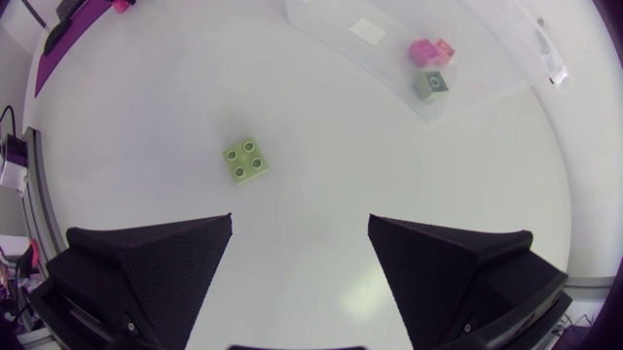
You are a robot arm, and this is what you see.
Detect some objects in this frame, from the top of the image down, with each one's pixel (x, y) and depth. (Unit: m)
1. pink toy block: [423, 52], 0.222 m
2. pink toy block: [447, 52], 0.231 m
3. light green toy block: [429, 85], 0.214 m
4. light green toy block: [245, 160], 0.184 m

